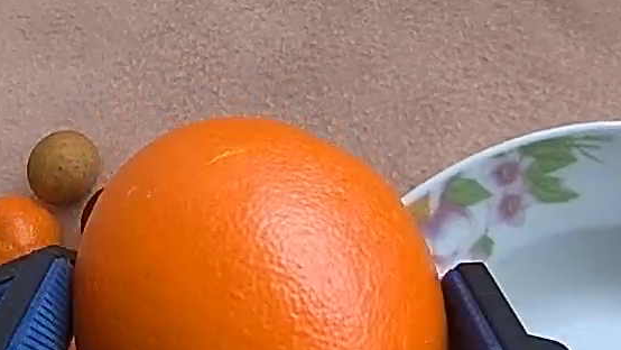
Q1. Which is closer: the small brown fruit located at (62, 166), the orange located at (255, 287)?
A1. the orange

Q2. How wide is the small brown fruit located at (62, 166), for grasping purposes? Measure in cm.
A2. roughly 2.6 cm

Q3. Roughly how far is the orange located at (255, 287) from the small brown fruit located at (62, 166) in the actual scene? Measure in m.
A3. roughly 0.156 m

